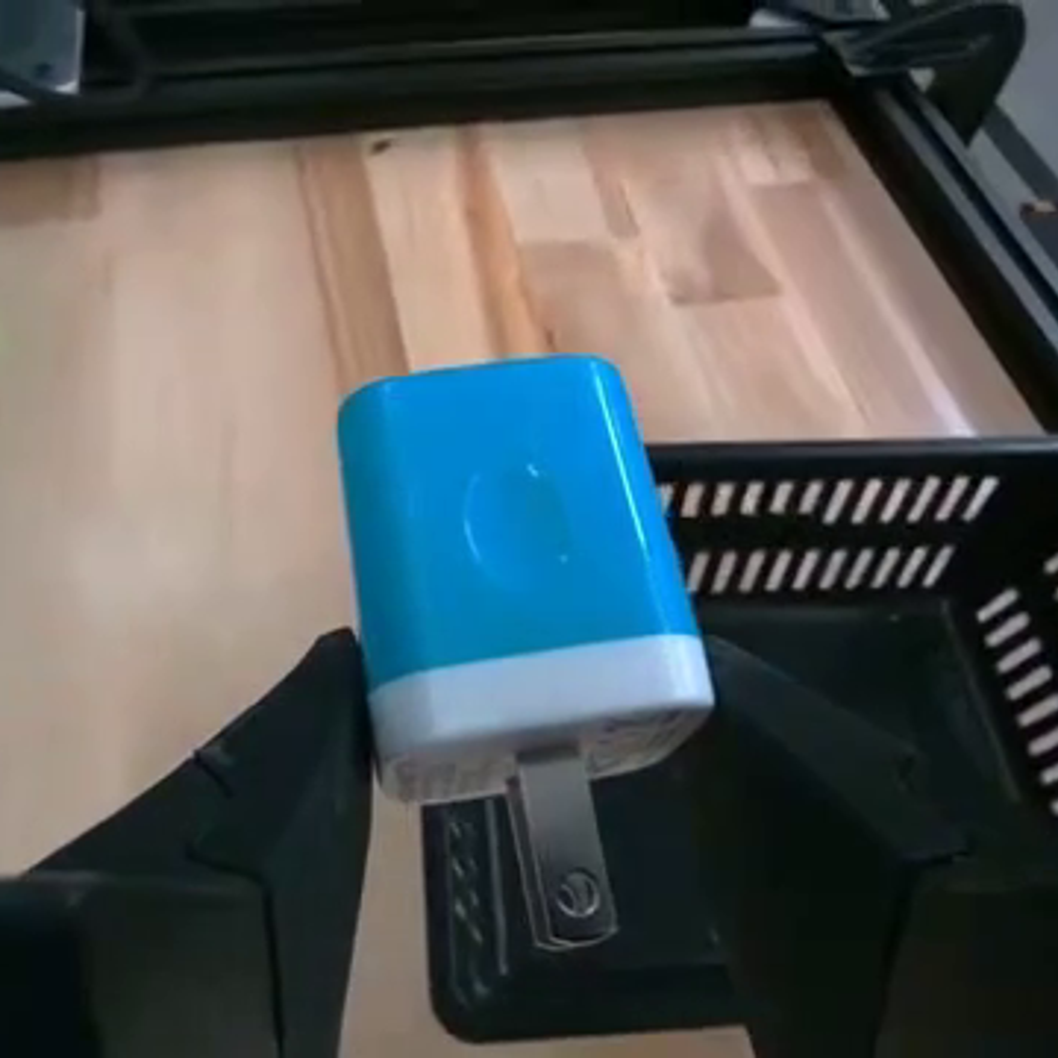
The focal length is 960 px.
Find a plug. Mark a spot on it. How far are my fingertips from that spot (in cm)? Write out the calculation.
Where the fingertips would meet: at (544, 689), depth ~ 10.9 cm
Plug: at (536, 665), depth ~ 8.3 cm
Forward = object depth - fingertip depth = 8.3 - 10.9 = -2.6 cm
Right of the fingertips ~ -0.3 cm
Down from the fingertips ~ -0.6 cm
Distance = sqrt(forward**2 + right**2 + down**2) = sqrt((-2.6)**2 + (-0.3)**2 + (-0.6)**2) = 2.7 cm
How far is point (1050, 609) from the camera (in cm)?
21.5
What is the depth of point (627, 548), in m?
0.086
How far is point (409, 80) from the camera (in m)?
0.342
